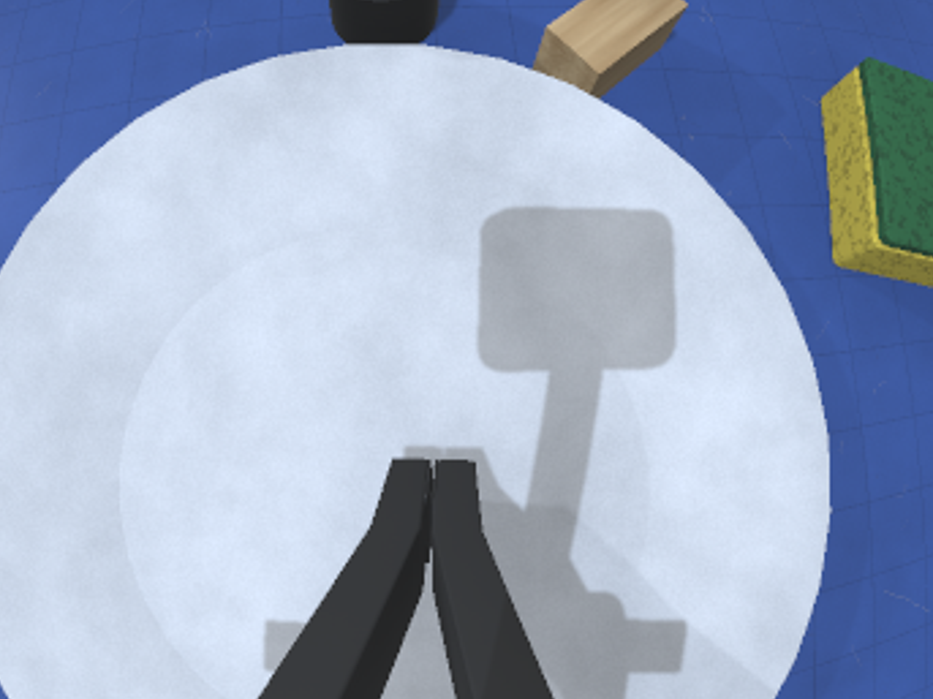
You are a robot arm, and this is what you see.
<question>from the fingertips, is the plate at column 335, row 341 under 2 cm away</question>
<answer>No</answer>
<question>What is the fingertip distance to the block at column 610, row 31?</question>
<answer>About 14.5 cm</answer>
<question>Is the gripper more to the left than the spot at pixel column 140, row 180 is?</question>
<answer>No</answer>
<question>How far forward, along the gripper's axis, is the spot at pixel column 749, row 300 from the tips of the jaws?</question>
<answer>About 3.9 cm</answer>
